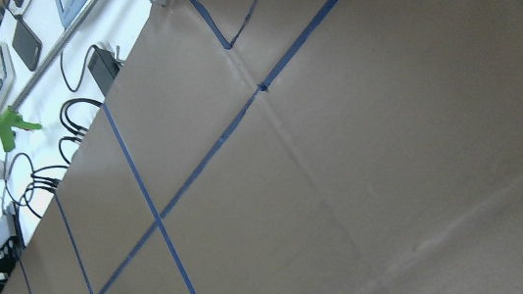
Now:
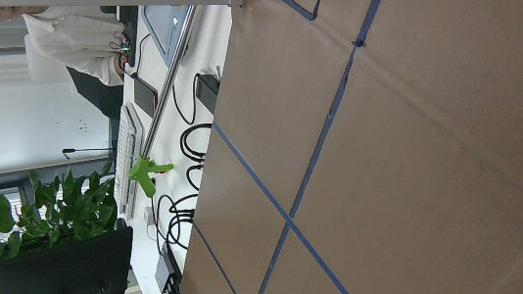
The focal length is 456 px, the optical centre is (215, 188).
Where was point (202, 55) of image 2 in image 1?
[103, 28]
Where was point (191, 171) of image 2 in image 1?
[64, 142]
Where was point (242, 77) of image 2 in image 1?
[145, 73]
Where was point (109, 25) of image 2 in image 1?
out of view
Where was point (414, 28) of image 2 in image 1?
[311, 94]
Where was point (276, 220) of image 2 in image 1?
[146, 216]
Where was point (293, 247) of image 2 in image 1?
[156, 245]
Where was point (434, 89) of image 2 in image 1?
[313, 149]
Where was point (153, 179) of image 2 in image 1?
[14, 134]
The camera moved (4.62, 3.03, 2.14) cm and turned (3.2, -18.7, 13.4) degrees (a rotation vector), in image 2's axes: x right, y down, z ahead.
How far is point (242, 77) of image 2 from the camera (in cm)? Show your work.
Match in image 1: (145, 73)
Lens distortion: small
With the camera's turn undone = (145, 73) rotated by (-3.2, 18.7, -13.4) degrees = (272, 102)
Parallax in x = 272 - 242 = 30 px
Pixels from centre = 272 - 215 = 57 px
Depth = (focal length * move right - pixels from centre * move ahead) / parallax = (456 * 4.62 - 57 * 2.14) / 30 = (2106.72 - 121.98) / 30 = 1984.74 / 30 = 66.2 cm
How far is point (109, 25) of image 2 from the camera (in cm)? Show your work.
Match in image 1: out of view, so can't triangulate
Depth by eye: about 151.5 cm
